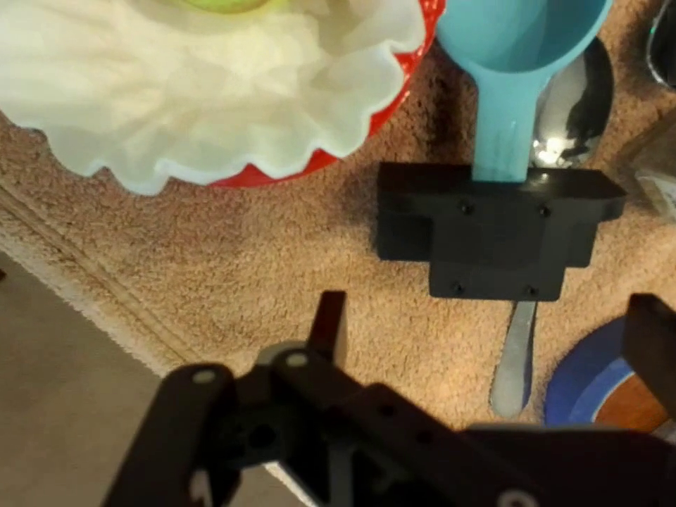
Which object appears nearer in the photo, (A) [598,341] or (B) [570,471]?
(B) [570,471]

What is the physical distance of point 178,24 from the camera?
201 millimetres

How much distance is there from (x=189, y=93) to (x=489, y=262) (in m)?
0.133

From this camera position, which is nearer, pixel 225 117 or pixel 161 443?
pixel 161 443

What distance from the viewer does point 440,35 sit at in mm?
191

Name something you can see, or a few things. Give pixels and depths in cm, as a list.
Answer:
- black block (497, 232): 19.7 cm

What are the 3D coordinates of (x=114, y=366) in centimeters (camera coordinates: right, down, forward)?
(-48.7, 24.8, 118.3)

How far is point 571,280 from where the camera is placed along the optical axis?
258mm

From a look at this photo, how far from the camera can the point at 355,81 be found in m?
0.171

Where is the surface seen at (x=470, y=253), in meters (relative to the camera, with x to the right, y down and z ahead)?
(0.053, 0.000, 0.202)

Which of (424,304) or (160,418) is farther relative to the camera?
(424,304)

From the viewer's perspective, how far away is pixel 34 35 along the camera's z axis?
157 millimetres

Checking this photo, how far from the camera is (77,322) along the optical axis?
1.145m

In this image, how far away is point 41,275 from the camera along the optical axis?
260 mm

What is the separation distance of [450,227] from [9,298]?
1.166 meters

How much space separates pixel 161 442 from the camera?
9.2cm

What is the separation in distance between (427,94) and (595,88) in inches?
2.79
